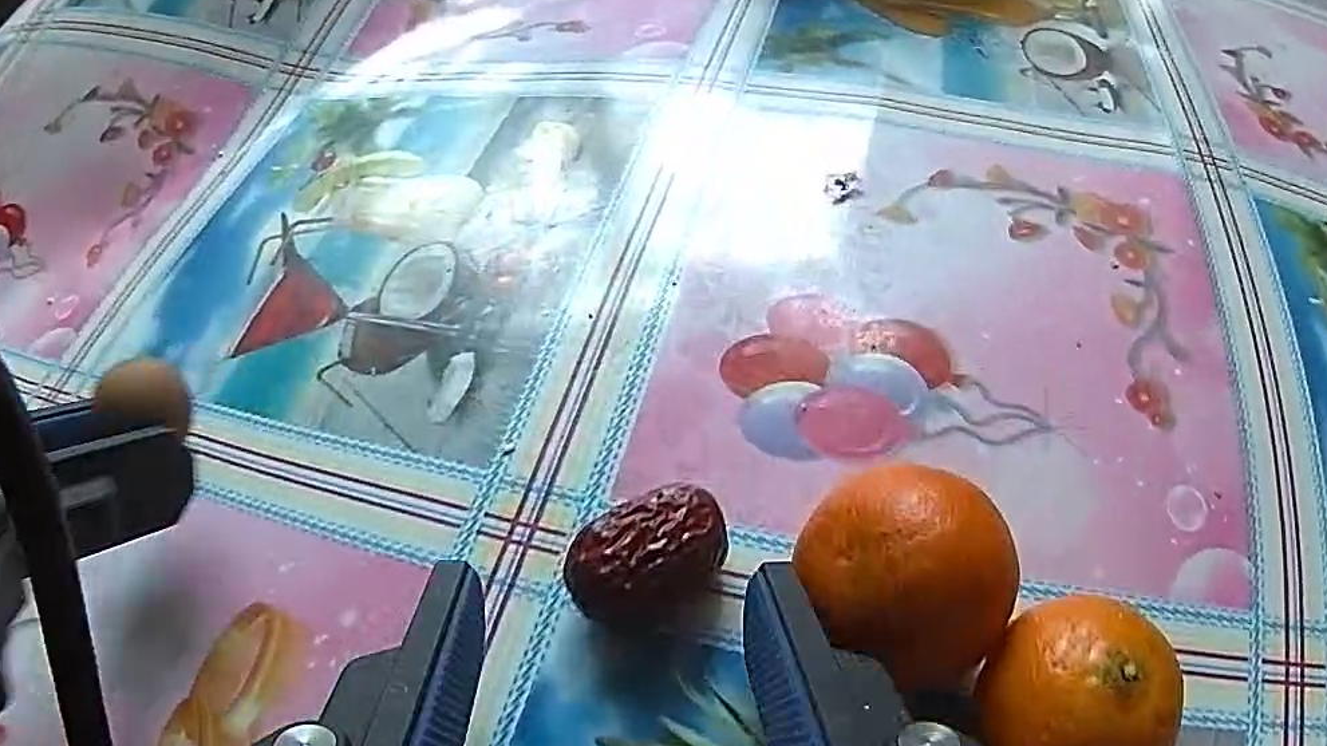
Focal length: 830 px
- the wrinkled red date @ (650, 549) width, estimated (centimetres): 1.8
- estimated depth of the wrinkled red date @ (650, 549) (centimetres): 12.8
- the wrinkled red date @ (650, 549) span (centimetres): 2.8
